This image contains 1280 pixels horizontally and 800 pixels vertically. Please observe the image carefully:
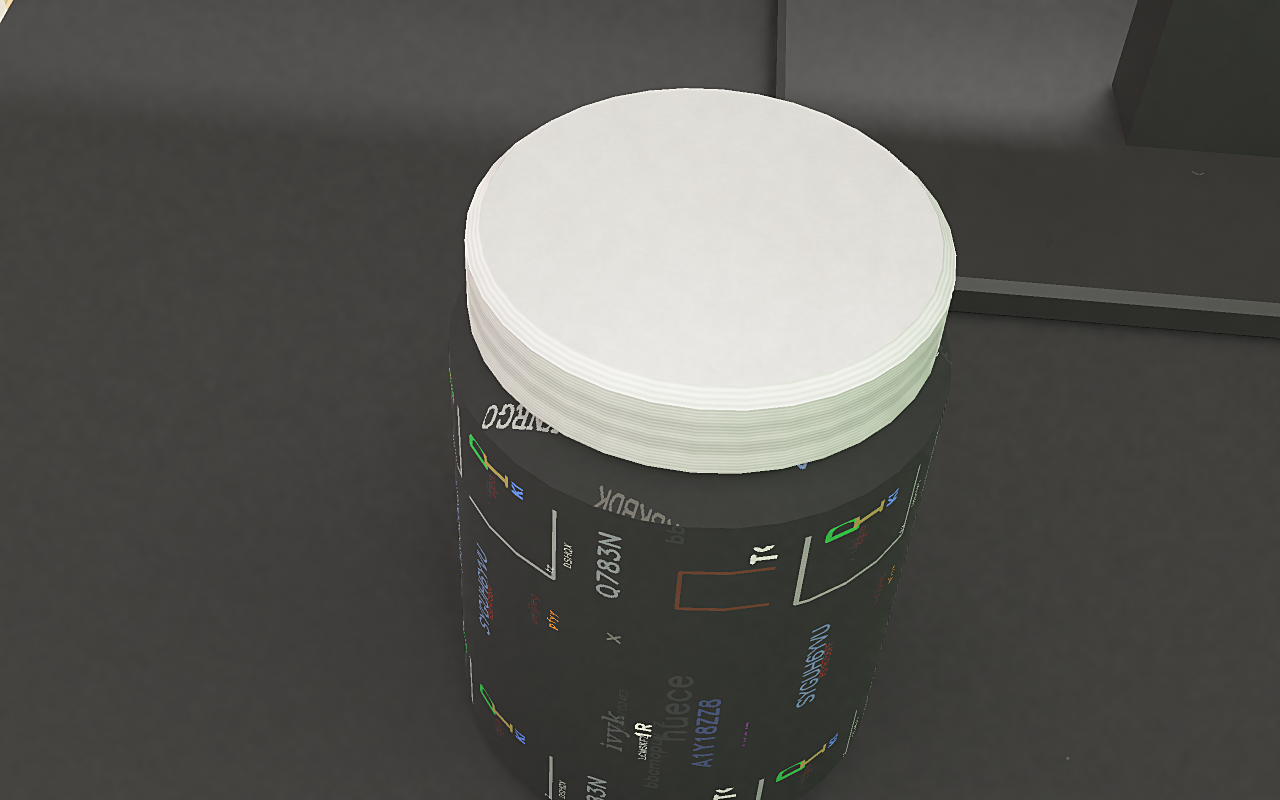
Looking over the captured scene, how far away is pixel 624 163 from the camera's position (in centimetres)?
21.3

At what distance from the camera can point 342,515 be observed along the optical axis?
0.298 metres

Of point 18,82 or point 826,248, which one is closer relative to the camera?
point 826,248

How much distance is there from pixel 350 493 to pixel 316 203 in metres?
0.088

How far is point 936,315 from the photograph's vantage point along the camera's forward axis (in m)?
0.197

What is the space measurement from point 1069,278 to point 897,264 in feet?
0.498

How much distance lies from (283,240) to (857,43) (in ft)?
0.498

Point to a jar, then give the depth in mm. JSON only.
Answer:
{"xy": [690, 440], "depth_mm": 188}

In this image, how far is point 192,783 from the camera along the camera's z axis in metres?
0.258

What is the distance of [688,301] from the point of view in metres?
0.194

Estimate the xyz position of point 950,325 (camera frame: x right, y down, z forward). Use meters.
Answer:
(0.067, -0.016, 0.343)

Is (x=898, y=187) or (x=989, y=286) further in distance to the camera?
(x=989, y=286)

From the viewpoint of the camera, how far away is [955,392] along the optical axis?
0.329 meters

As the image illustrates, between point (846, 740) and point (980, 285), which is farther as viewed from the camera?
point (980, 285)

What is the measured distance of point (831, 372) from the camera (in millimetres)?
187

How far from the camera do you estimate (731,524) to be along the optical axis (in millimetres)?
196

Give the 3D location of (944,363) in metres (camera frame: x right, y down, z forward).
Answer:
(0.041, -0.005, 0.216)

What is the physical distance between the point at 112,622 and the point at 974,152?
21.6cm
